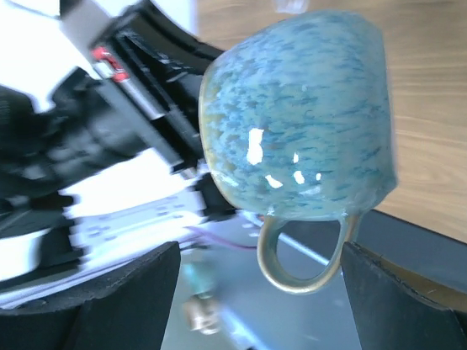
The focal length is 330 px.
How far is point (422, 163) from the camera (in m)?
0.40
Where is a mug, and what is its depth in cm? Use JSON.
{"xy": [299, 118], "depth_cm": 12.2}
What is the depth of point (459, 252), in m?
0.38
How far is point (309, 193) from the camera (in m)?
0.13
